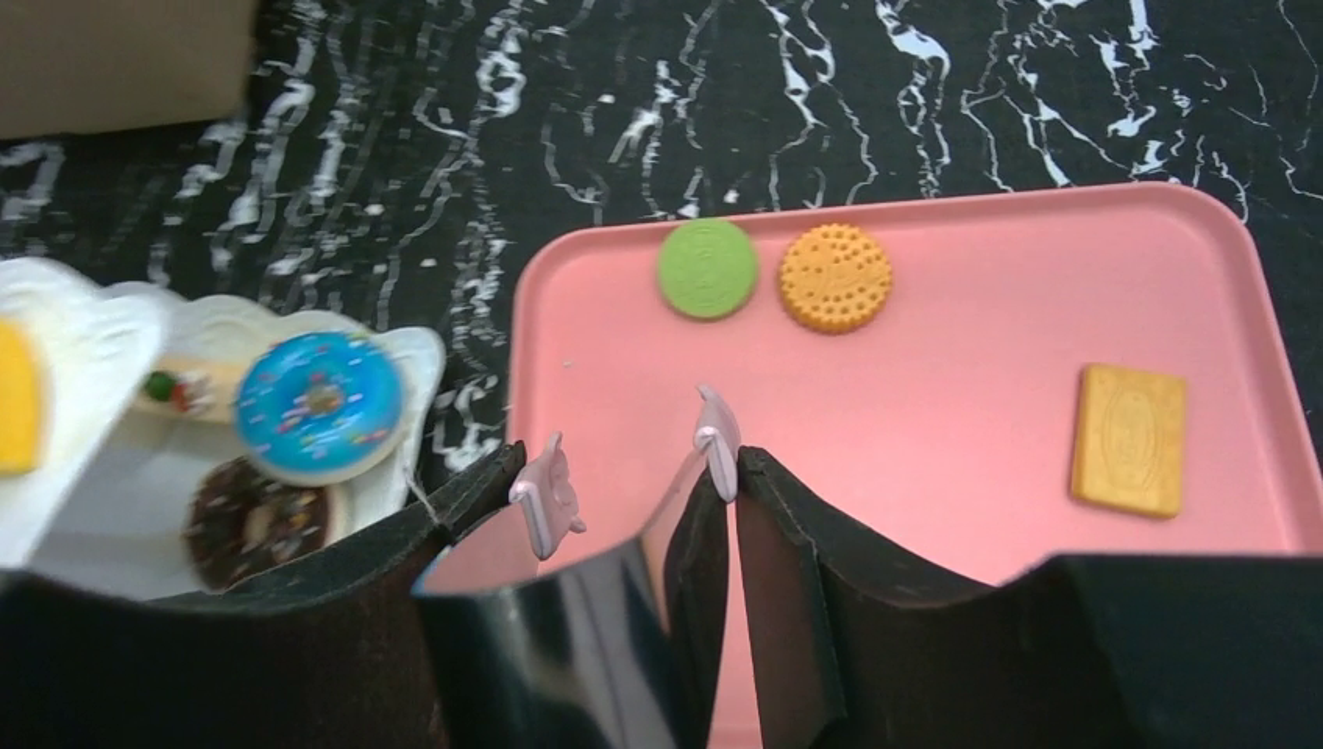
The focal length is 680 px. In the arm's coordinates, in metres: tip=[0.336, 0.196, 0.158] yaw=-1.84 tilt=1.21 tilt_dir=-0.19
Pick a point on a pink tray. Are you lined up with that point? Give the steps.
Pink tray: pixel (911, 412)
Going straight down, the gripper lands at: (706, 530)
Offset right in the picture: about 0.086 m
Offset up in the picture: about 0.045 m
Picture right, in the arm's axes = (cos(yaw), sin(yaw)) = (cos(-1.84), sin(-1.84)) = (-0.266, -0.964)
Picture up, in the arm's axes = (-sin(yaw), cos(yaw)) = (0.964, -0.266)
Move = offset right * picture right + offset up * picture up = 0.086 * (-0.266, -0.964) + 0.045 * (0.964, -0.266) = (0.021, -0.095) m
Goal = tip + move = (0.336, 0.196) + (0.021, -0.095) = (0.357, 0.101) m
Length of the move = sqrt(0.021^2 + (-0.095)^2) = 0.097 m
Lined up (within 0.02 m)? 0.097 >= 0.02, so no
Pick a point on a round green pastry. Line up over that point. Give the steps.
Round green pastry: pixel (709, 258)
Going straight down, the gripper lands at: (706, 530)
Offset right in the picture: about 0.006 m
Offset up in the picture: about 0.116 m
Picture right, in the arm's axes = (cos(yaw), sin(yaw)) = (cos(-1.84), sin(-1.84)) = (-0.266, -0.964)
Picture up, in the arm's axes = (-sin(yaw), cos(yaw)) = (0.964, -0.266)
Move = offset right * picture right + offset up * picture up = 0.006 * (-0.266, -0.964) + 0.116 * (0.964, -0.266) = (0.110, -0.037) m
Goal = tip + move = (0.336, 0.196) + (0.110, -0.037) = (0.446, 0.159) m
Length of the move = sqrt(0.110^2 + (-0.037)^2) = 0.116 m
Lined up already (within 0.02 m)? 0.116 >= 0.02, so no
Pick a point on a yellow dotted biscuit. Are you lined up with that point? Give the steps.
Yellow dotted biscuit: pixel (833, 280)
Going straight down, the gripper lands at: (706, 530)
Offset right in the picture: about 0.059 m
Offset up in the picture: about 0.102 m
Picture right, in the arm's axes = (cos(yaw), sin(yaw)) = (cos(-1.84), sin(-1.84)) = (-0.266, -0.964)
Picture up, in the arm's axes = (-sin(yaw), cos(yaw)) = (0.964, -0.266)
Move = offset right * picture right + offset up * picture up = 0.059 * (-0.266, -0.964) + 0.102 * (0.964, -0.266) = (0.083, -0.084) m
Goal = tip + move = (0.336, 0.196) + (0.083, -0.084) = (0.419, 0.112) m
Length of the move = sqrt(0.083^2 + (-0.084)^2) = 0.118 m
Lined up (within 0.02 m)? 0.118 >= 0.02, so no
